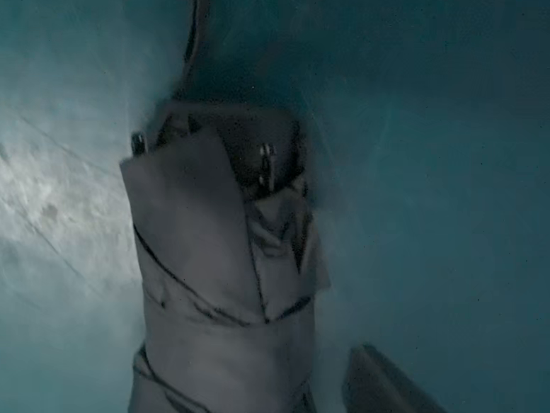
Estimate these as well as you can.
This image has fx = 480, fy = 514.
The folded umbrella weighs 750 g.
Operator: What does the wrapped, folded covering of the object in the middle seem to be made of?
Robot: Thin fabric
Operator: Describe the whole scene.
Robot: A dark, folded object that looks like a closed umbrella lies on a blue-green surface, with a strap running up from its top. The surface has faint scratches and a bright patch of light on the left. A dark shape, possibly part of the gripper, pokes in at the bottom right.
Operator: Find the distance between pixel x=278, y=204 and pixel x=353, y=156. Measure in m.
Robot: 0.061
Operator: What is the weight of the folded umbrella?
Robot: 750 g
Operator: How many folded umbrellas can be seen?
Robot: One
